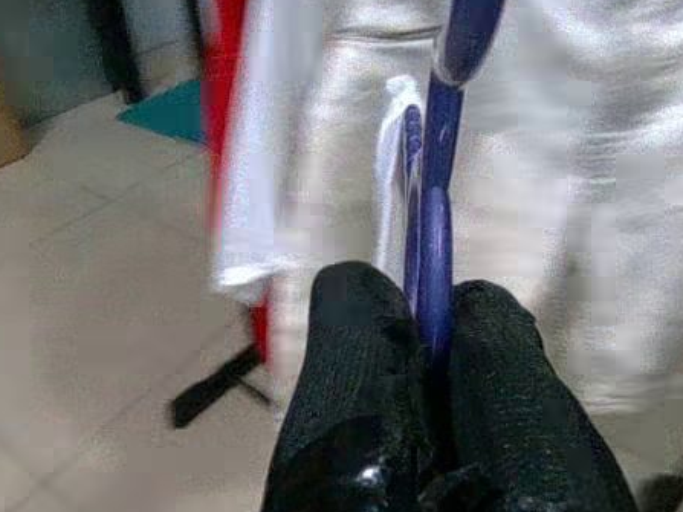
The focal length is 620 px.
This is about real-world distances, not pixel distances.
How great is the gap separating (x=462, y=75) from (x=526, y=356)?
3.5 centimetres

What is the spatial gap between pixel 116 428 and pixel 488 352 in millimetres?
962

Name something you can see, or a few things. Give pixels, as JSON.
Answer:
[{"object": "purple hanger", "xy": [436, 214]}]

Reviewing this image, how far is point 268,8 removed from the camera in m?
0.381

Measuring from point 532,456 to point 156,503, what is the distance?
2.971 feet

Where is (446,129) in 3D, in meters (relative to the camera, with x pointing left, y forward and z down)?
(-0.015, 0.085, -0.018)

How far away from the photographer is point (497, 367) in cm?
6.9

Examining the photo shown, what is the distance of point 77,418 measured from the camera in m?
0.953

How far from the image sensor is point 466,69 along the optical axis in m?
0.076

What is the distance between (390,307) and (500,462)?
0.025 metres

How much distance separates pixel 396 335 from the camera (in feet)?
0.243

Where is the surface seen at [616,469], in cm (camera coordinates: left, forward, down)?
(-2.8, 6.1, 2.2)

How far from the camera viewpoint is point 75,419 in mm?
953

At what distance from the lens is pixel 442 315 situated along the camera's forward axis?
0.262 ft

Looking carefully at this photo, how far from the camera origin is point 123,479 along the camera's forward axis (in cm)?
88.6
